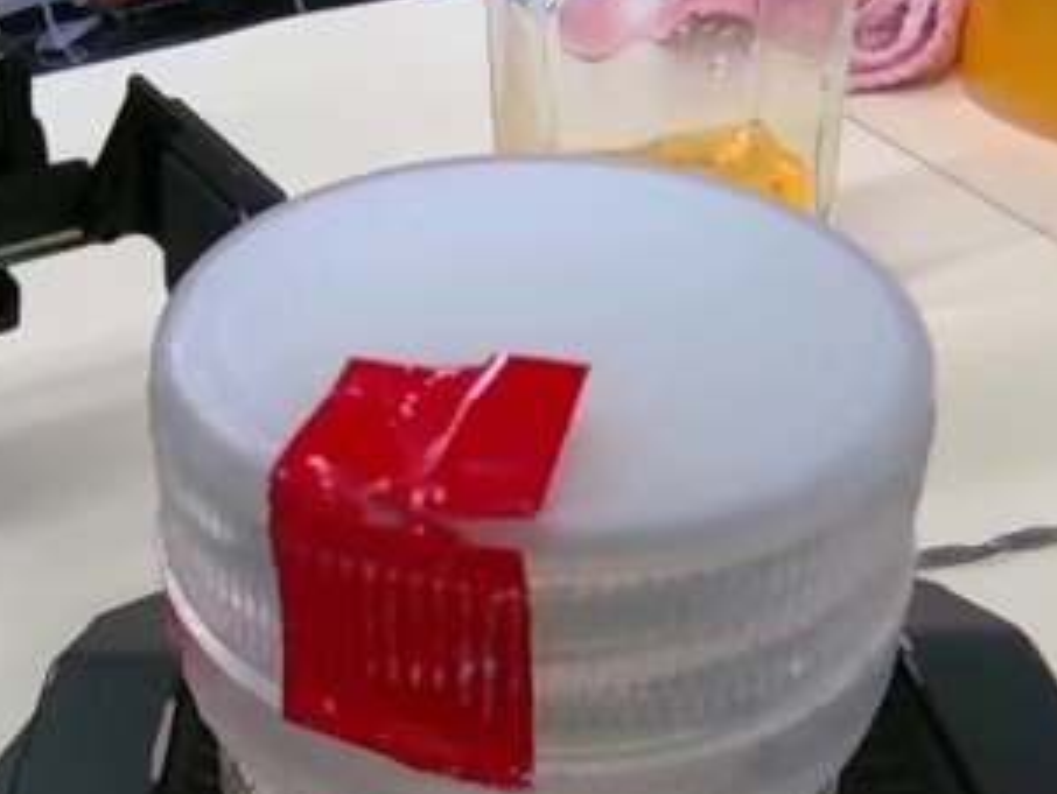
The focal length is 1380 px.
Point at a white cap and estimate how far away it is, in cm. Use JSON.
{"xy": [712, 547], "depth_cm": 5.5}
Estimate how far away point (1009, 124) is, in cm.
52.0
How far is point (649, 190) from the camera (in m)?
0.08
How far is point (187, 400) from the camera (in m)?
0.06
